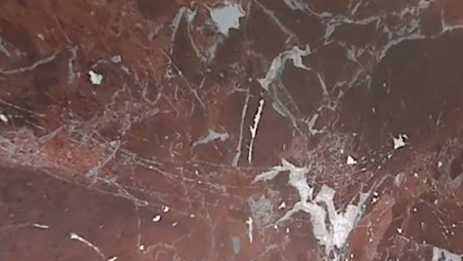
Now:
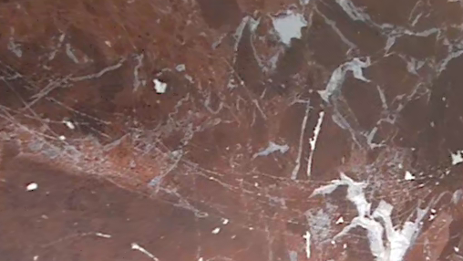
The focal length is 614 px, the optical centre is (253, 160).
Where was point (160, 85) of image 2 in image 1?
[96, 76]
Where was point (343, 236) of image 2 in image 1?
[285, 221]
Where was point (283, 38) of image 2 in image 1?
[221, 28]
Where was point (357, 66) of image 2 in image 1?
[297, 54]
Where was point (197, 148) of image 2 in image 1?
[135, 137]
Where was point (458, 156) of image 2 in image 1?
[400, 140]
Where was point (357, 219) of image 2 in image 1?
[300, 204]
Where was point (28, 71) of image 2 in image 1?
out of view
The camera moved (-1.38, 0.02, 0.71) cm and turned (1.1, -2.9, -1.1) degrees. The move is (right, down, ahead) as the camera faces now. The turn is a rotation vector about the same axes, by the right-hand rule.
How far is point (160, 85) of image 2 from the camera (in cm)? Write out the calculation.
Same point in image 1: (96, 76)
Lens distortion: small, but non-square pixels can throw off triangulation
Depth ~ 25.7 cm
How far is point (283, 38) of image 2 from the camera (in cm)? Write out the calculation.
Same point in image 1: (221, 28)
Lens distortion: small, but non-square pixels can throw off triangulation
Depth ~ 29.8 cm
